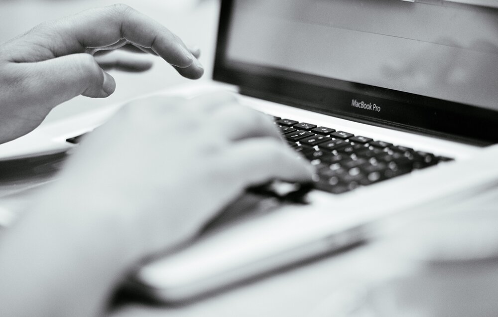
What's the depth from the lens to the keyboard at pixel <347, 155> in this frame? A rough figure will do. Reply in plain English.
499 millimetres.

